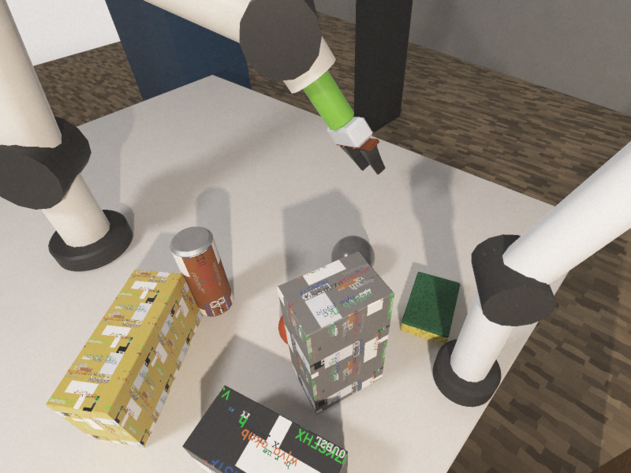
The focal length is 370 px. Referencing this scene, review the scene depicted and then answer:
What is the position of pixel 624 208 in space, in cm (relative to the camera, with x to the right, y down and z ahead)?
(19.6, -1.8, 23.7)

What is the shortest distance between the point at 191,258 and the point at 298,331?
0.184 m

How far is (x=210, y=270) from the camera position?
47.6 cm

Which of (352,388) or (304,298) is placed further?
(352,388)

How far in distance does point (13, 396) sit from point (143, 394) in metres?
0.203

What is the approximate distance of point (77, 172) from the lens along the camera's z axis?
1.810 ft

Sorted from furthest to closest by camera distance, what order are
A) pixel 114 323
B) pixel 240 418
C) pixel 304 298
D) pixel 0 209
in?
1. pixel 0 209
2. pixel 114 323
3. pixel 240 418
4. pixel 304 298

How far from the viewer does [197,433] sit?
35.7 centimetres

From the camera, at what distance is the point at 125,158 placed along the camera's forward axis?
871 millimetres

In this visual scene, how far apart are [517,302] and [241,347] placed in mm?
342

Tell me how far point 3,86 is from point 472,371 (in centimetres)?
62.0

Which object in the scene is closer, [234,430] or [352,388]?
[234,430]

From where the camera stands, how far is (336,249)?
546 mm

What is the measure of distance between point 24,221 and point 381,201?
0.685 m

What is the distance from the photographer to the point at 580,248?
0.263 meters

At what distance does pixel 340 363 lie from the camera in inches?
14.88

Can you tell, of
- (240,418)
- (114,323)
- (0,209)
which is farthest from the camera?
(0,209)

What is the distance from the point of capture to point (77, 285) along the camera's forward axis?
0.594 metres

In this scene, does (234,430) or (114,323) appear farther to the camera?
(114,323)

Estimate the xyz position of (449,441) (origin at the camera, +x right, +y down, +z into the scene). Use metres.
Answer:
(0.145, 0.222, 0.405)

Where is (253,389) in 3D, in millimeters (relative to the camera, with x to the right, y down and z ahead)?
(-76, 188, 457)

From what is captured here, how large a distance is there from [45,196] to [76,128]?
11.3 cm

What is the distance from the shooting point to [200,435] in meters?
0.356
